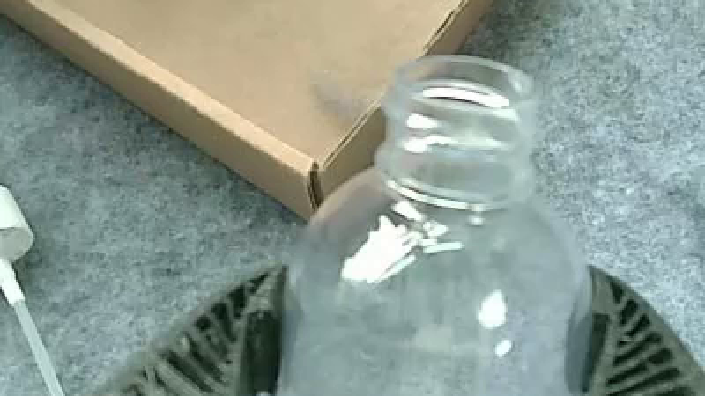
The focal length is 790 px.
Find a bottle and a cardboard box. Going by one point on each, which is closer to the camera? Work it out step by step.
Bottle: pixel (439, 294), depth ≈ 10.6 cm
Cardboard box: pixel (258, 39), depth ≈ 26.1 cm
Compare the depths: 10.6 < 26.1
Closer: bottle
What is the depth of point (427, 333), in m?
0.106
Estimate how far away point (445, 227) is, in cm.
10.8
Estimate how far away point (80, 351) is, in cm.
22.1
